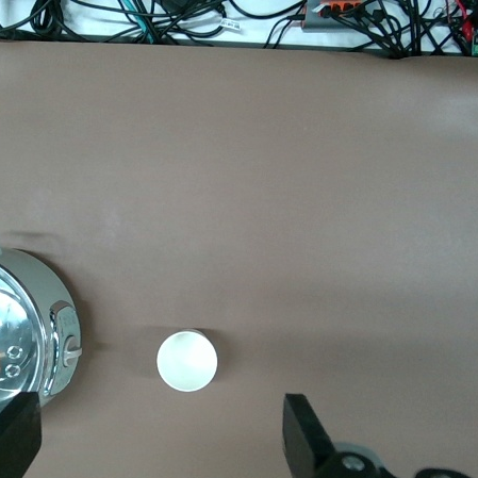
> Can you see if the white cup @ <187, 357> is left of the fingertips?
No.
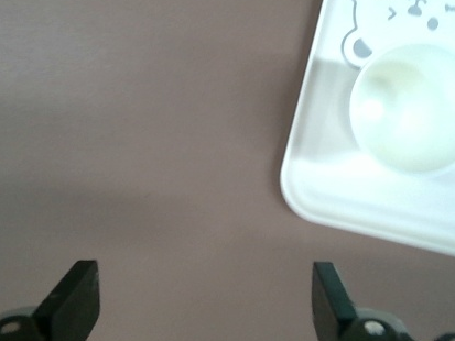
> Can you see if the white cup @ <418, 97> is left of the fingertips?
No.
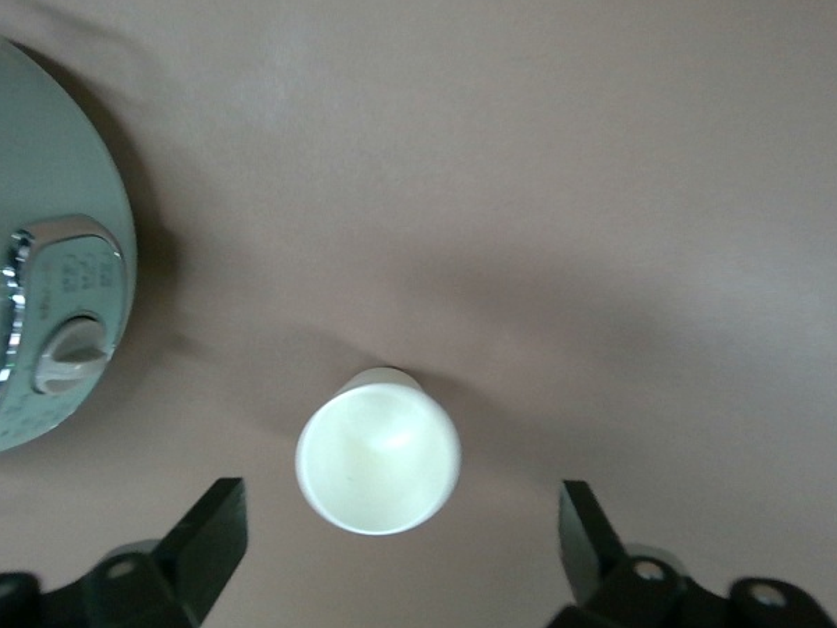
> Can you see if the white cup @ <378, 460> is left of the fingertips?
Yes.
